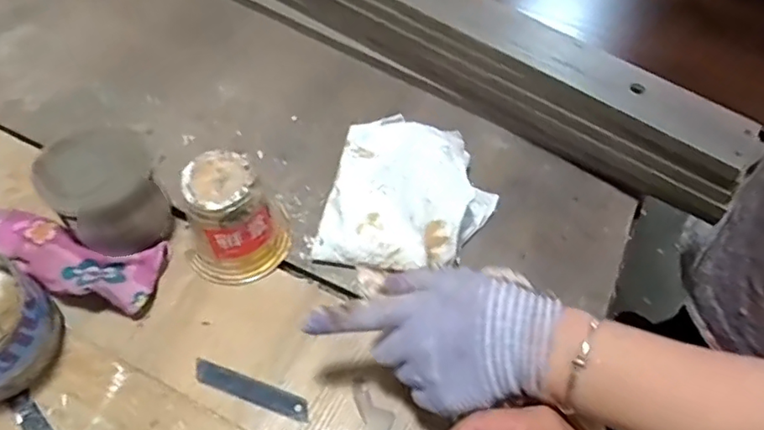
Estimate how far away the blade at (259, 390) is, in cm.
44.7
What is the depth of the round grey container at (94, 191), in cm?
47.8
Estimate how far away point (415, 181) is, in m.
0.502
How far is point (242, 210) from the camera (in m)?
0.443
